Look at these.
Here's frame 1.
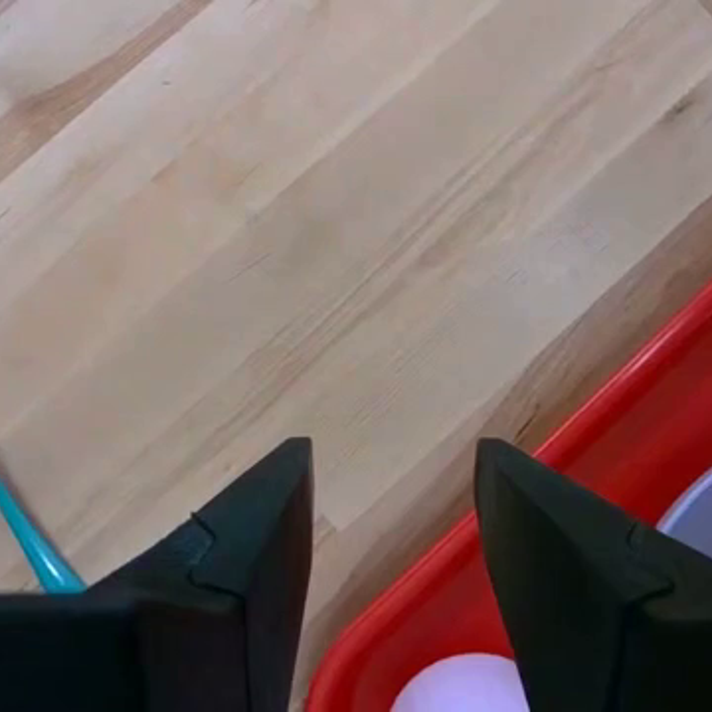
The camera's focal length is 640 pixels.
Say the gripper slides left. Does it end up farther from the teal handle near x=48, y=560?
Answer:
No.
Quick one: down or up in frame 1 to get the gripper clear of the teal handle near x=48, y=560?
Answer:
Up.
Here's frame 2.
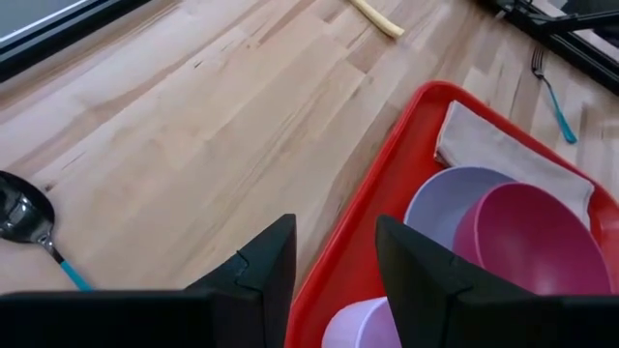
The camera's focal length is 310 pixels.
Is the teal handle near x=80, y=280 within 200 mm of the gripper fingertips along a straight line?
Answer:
No.
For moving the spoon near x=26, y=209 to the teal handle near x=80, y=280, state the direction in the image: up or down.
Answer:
Down.
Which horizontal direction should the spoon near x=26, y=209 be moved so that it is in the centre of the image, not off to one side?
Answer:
Right.
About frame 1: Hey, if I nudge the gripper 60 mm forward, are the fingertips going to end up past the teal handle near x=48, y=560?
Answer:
No.
